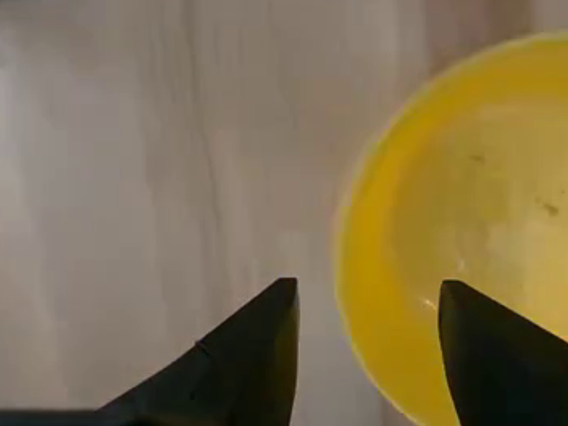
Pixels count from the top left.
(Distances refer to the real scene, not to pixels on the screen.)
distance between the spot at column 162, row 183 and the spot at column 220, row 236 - 0.028 meters.
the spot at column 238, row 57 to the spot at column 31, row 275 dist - 0.115 meters.
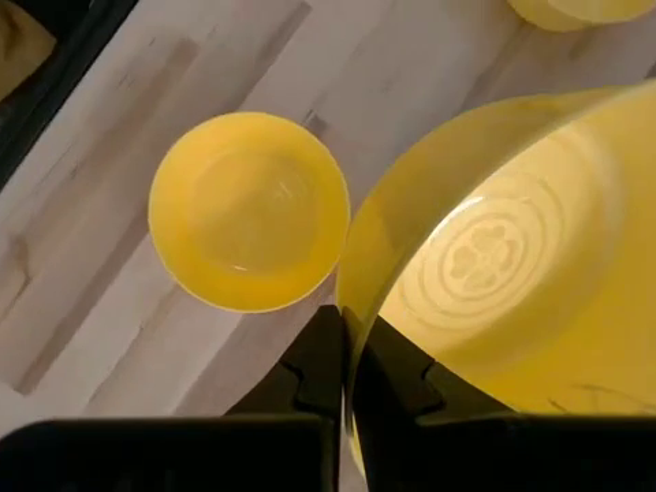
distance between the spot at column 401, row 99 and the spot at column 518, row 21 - 0.103 meters.
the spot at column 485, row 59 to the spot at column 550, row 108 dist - 0.268 meters.
